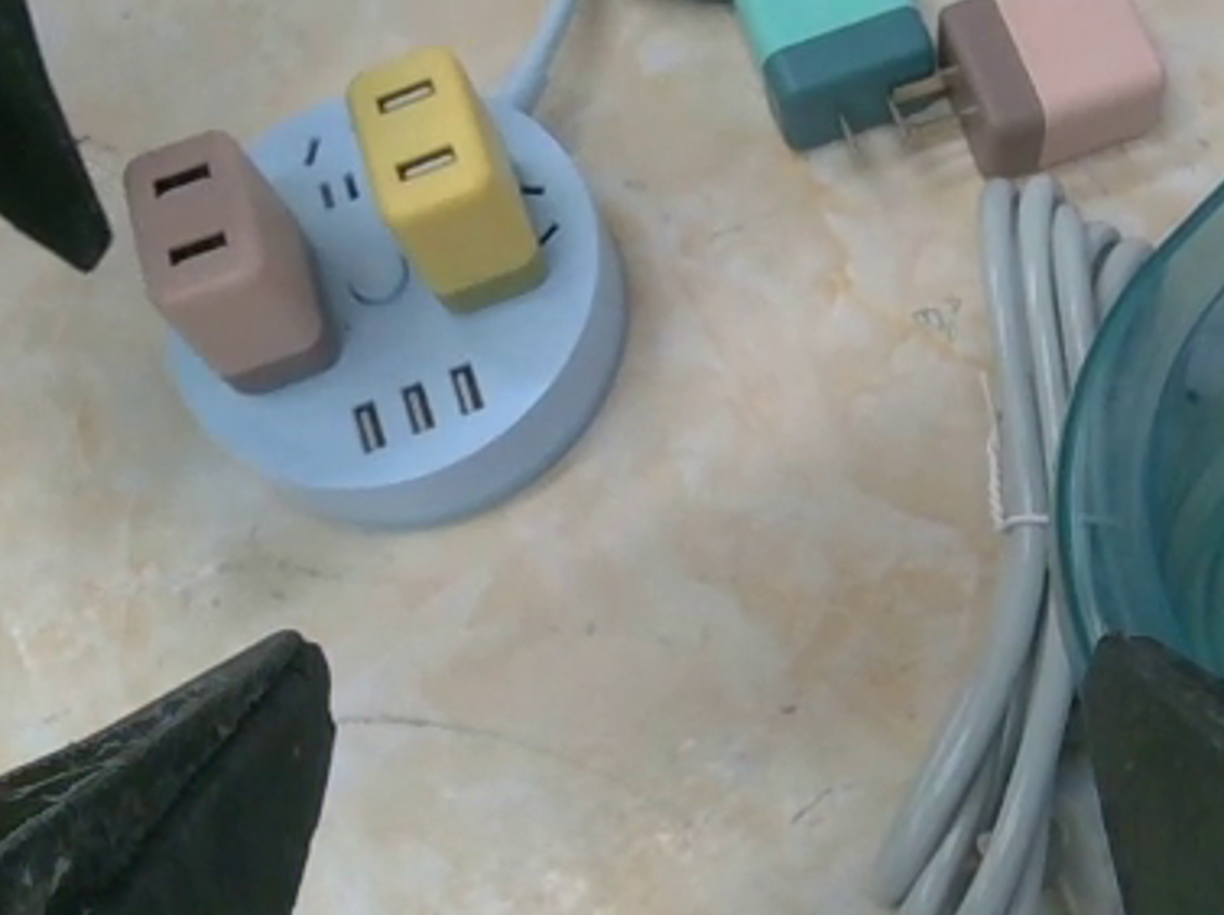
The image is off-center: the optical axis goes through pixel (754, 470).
in camera coordinates (x right, y down, z forward), what is the position of the white power strip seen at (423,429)? use centimetres.
=> (-7.6, -0.9, 32.1)
Give three numbers, x, y, z, in centimetres: the position of the yellow plug relative to the camera, with axes x right, y down, z forward.
=> (-6.9, -7.3, 29.3)
